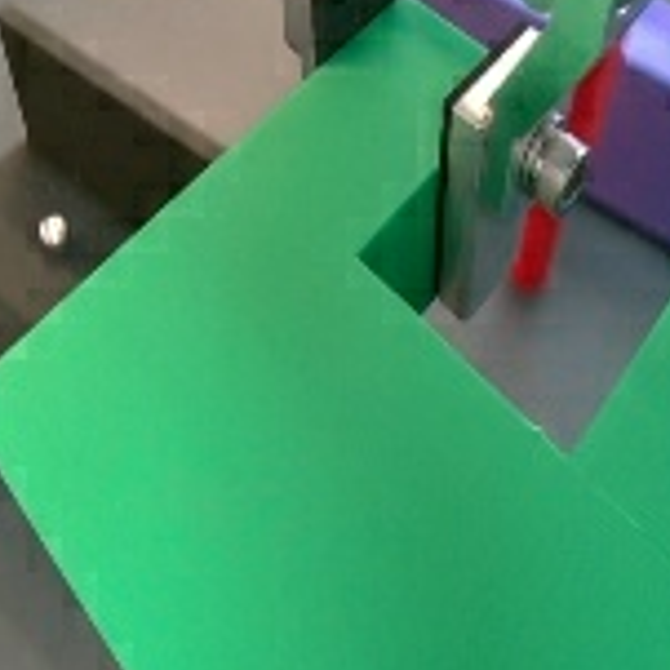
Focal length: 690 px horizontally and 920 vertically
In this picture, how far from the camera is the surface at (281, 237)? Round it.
The depth at the surface at (281, 237) is 12 cm.
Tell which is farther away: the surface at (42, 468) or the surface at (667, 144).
Of the surface at (42, 468) and the surface at (667, 144), the camera is farther from the surface at (667, 144).
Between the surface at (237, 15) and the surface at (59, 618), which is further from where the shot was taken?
Of the surface at (59, 618) and the surface at (237, 15), the more distant from the viewpoint is the surface at (237, 15).
